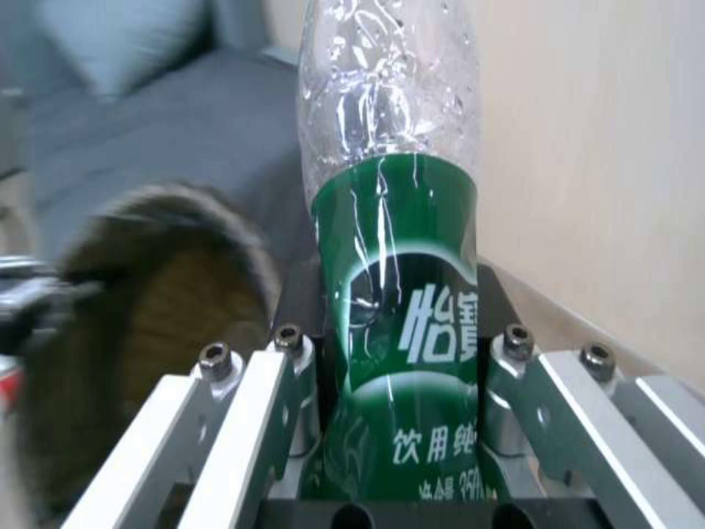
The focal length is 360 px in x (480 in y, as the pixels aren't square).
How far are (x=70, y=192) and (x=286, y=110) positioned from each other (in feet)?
1.720

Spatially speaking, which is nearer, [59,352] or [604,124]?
[59,352]

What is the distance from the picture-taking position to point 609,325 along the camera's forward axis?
763 mm

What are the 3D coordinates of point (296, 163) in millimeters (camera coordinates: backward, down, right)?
(-780, -164, -125)

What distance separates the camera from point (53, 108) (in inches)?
48.23

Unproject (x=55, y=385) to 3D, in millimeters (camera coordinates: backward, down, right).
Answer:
(-321, 82, -269)

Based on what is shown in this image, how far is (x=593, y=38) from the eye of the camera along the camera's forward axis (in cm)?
56.3

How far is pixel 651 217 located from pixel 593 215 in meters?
0.092

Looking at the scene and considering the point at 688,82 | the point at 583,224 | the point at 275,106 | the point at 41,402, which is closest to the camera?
the point at 41,402

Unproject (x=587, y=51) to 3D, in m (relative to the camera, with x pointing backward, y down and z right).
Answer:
(-0.576, -0.258, 0.378)

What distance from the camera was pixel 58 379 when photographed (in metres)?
0.322

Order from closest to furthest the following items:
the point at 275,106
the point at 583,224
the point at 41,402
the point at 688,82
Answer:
the point at 41,402 < the point at 688,82 < the point at 583,224 < the point at 275,106

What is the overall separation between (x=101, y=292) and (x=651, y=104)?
74.7cm

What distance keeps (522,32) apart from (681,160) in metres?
0.293

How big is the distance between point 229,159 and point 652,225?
0.833m

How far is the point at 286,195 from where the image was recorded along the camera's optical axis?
2.509 ft

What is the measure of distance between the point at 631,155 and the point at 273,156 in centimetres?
67.6

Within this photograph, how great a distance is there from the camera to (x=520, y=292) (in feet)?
2.900

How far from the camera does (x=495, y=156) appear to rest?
2.654ft

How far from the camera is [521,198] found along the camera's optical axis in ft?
2.637

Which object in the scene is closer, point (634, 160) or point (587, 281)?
point (634, 160)

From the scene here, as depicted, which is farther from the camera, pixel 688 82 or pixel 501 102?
pixel 501 102

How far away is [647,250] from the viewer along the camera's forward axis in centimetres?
63.4
